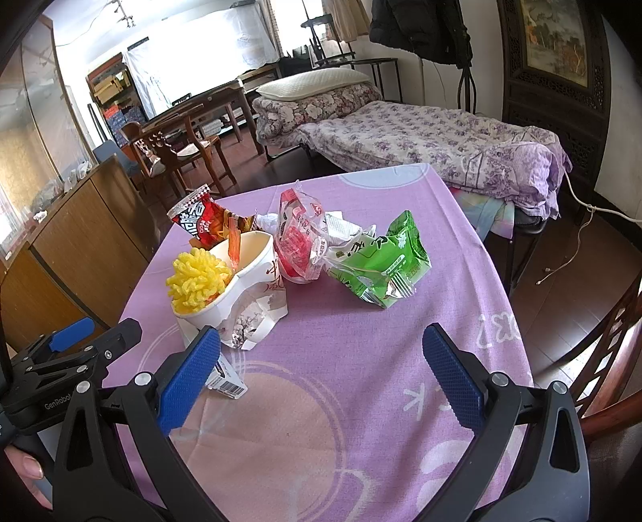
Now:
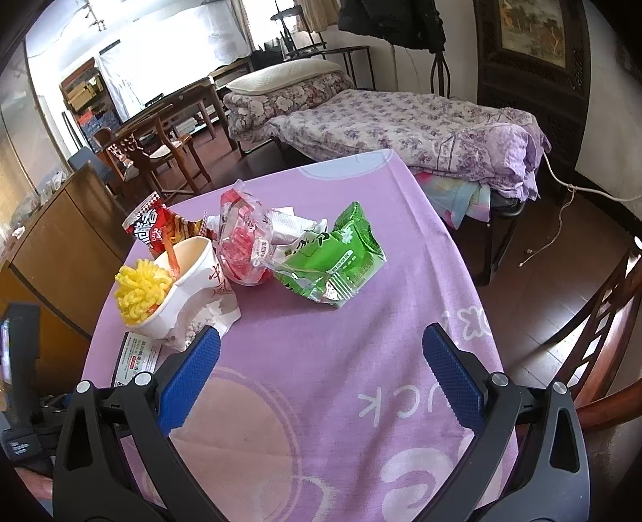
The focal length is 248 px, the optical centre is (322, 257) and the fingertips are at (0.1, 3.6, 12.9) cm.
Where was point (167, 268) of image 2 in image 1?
[225, 259]
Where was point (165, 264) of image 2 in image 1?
[223, 255]
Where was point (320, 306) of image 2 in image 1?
[368, 307]
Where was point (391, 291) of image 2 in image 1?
[434, 296]
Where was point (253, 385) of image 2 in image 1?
[299, 380]
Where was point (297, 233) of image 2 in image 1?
[345, 237]
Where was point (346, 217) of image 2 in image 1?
[400, 224]
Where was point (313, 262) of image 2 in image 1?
[372, 262]
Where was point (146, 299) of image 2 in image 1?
[209, 287]
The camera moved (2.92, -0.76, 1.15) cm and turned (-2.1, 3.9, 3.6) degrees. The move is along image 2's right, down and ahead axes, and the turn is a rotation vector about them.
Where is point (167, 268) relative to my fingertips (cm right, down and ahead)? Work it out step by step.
In image 1: (225, 259)
Lens distortion: too large to triangulate
Depth ≈ 16.1 cm
Right of the camera ≈ -11.7 cm
Down from the camera ≈ 0.8 cm
From the fingertips = (right, down, depth) − fingertips = (-11.7, 0.8, 16.1) − (0.1, 3.6, 12.9) = (-11.8, -2.8, 3.2) cm
Would the fingertips close on that exact spot? no
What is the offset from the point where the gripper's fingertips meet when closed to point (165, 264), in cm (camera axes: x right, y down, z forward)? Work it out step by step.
In image 1: (223, 255)
Lens distortion: too large to triangulate
Depth ≈ 16.2 cm
Right of the camera ≈ -12.0 cm
Down from the camera ≈ 0.5 cm
From the fingertips = (right, down, depth) − fingertips = (-12.0, 0.5, 16.2) − (0.1, 3.6, 12.9) = (-12.1, -3.1, 3.3) cm
Would the fingertips close on that exact spot? no
